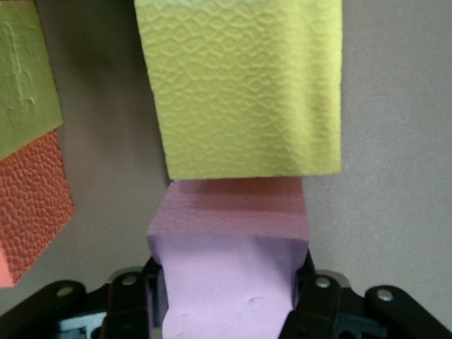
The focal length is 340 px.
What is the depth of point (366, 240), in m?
0.188
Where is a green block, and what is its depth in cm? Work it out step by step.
Position in the image: (18, 110)
Opposite edges: (18, 0), (18, 148)
Size in the image = 148 − 0 = 148 px
Physical size ≈ 6.6 cm
Distance from the camera = focal length × physical size / size in the image = 340 × 6.6 / 148 = 15.2 cm
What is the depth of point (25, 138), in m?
0.152
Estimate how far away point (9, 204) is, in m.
0.149
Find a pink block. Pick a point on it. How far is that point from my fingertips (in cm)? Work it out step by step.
Where the fingertips would meet: pixel (235, 263), depth ≈ 16.4 cm
Pink block: pixel (23, 206), depth ≈ 15.9 cm
Ahead = object depth − fingertip depth = 15.9 − 16.4 = -0.5 cm
Right of the fingertips ≈ -10.0 cm
Down from the fingertips ≈ -2.9 cm
Straight-line distance = √(ahead² + right² + down²) = √((-0.5)² + (-10.0)² + (-2.9)²) = 10.4 cm
